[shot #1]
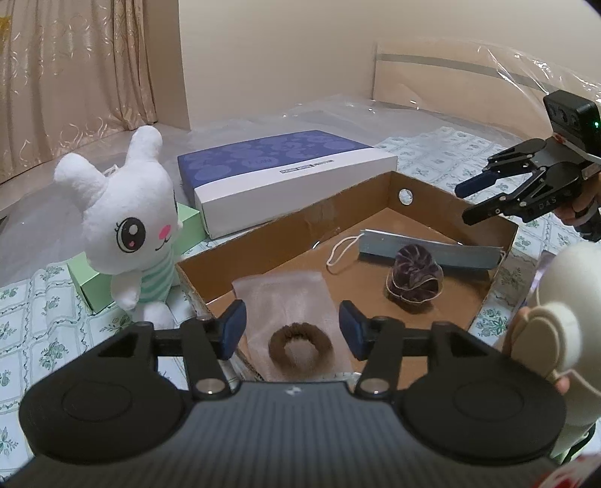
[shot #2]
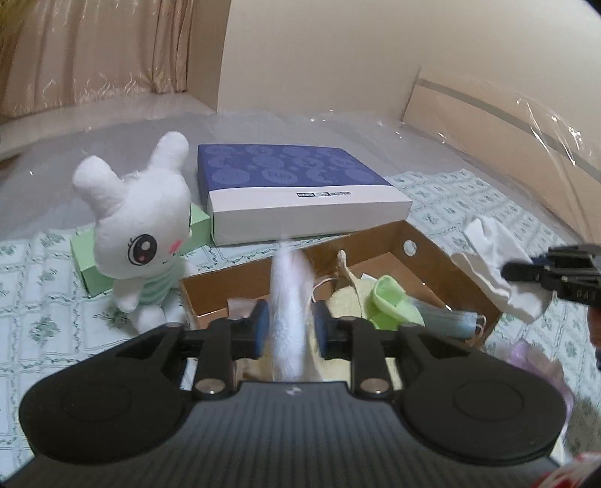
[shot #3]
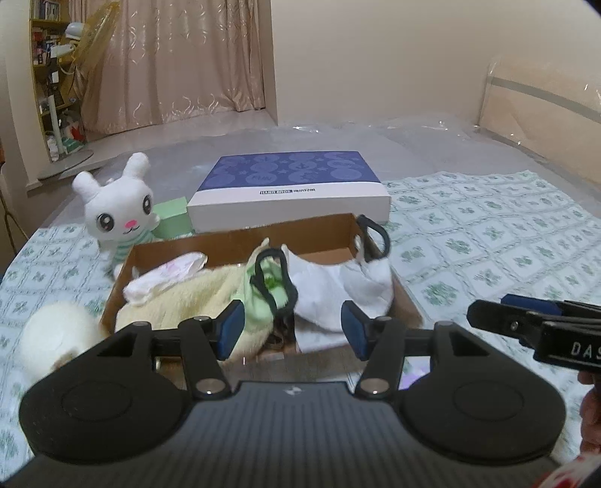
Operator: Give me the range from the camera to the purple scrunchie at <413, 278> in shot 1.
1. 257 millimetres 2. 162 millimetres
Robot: 1
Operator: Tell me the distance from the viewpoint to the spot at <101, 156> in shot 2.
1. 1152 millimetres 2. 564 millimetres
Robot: 2
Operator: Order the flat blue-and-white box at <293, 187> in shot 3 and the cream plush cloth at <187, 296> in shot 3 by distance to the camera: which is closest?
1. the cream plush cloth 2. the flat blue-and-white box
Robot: 1
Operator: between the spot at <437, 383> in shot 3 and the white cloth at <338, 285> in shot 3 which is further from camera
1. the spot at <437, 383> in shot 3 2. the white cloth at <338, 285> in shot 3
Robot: 2
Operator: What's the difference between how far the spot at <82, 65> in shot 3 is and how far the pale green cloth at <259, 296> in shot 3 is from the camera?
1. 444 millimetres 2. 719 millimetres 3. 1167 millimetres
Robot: 2
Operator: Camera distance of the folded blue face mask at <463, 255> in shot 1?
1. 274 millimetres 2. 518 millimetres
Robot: 1
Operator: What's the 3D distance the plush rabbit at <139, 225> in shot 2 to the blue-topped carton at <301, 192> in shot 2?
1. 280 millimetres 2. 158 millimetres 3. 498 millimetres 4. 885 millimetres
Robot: 1
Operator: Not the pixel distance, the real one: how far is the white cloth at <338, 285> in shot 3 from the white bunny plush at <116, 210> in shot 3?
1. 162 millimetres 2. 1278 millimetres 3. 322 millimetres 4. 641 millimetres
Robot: 3
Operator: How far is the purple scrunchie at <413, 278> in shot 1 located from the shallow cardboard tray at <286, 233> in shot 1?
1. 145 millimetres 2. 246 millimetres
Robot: 1
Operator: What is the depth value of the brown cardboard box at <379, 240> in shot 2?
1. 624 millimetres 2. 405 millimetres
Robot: 2
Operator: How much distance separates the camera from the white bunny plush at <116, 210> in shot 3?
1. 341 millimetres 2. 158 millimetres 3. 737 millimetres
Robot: 1
